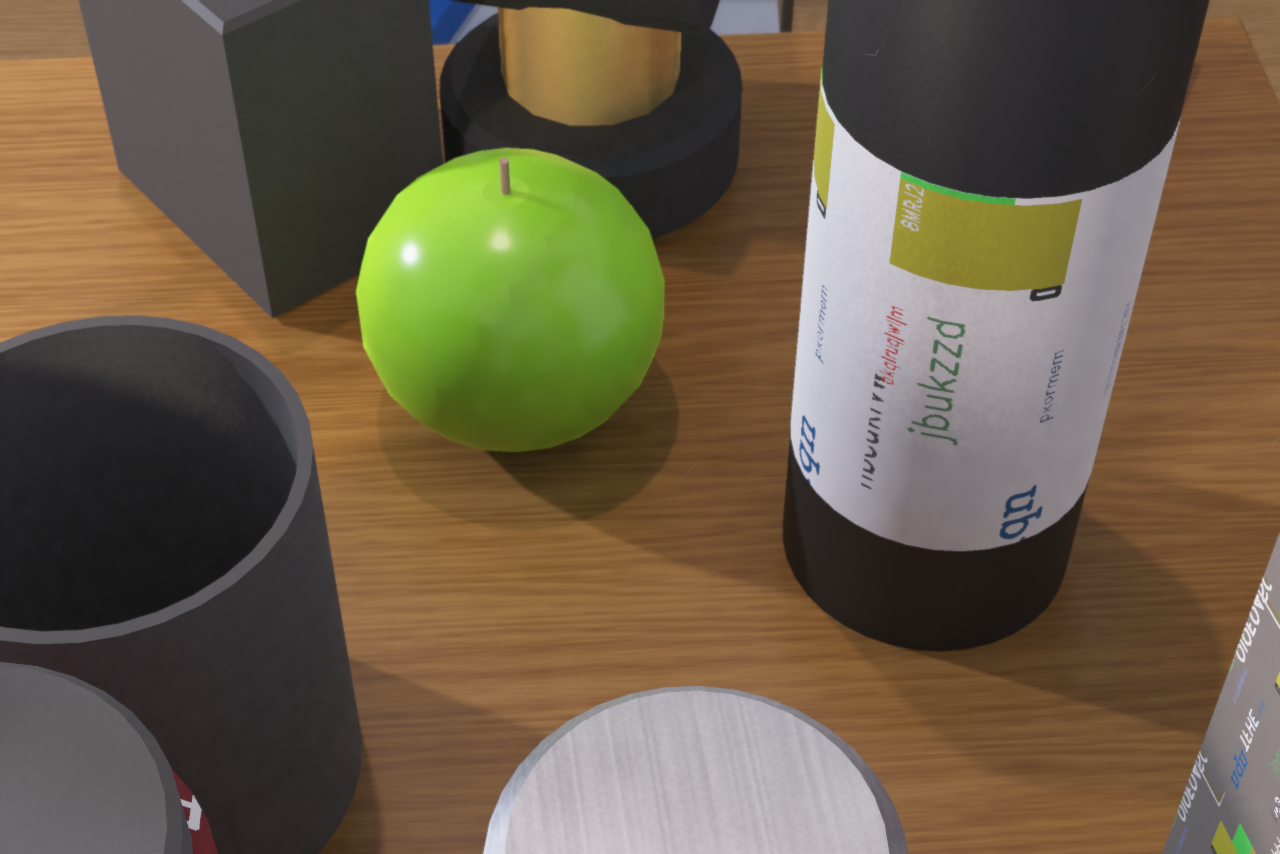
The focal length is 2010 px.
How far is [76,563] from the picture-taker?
0.486 m

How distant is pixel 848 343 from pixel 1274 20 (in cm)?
190.9

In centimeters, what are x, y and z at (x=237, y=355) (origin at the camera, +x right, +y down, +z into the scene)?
(-8.7, -1.5, 43.3)

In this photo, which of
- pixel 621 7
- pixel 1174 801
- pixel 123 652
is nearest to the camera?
pixel 123 652

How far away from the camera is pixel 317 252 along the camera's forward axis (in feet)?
1.928

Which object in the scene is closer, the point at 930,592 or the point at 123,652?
the point at 123,652

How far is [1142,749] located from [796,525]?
3.99 inches

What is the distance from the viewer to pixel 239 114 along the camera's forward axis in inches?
21.15

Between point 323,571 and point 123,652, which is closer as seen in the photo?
point 123,652

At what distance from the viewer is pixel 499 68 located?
24.42 inches

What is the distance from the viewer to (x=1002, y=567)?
1.609ft

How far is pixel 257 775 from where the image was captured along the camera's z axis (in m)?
0.432

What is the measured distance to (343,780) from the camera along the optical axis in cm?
47.0

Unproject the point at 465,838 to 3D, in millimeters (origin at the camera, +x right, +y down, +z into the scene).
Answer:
(-41, 97, 473)

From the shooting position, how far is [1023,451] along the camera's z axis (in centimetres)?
45.9

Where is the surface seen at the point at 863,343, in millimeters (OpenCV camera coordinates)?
(50, -19, 447)

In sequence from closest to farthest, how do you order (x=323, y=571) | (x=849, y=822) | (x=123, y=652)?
(x=849, y=822) → (x=123, y=652) → (x=323, y=571)

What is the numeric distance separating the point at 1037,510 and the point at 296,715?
0.590 feet

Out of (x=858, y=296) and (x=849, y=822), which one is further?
(x=858, y=296)

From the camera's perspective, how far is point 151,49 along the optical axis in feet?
1.847

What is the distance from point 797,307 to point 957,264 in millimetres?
182

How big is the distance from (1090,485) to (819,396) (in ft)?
0.373

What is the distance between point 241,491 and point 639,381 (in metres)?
0.119
